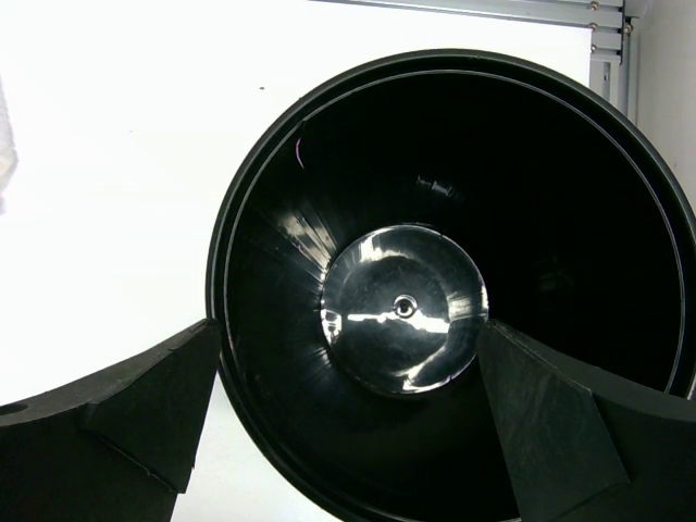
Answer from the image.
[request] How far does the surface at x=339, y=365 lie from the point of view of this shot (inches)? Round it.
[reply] about 17 in
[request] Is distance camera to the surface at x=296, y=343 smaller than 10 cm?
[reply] nope
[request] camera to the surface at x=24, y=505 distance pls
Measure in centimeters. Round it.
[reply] about 6 cm
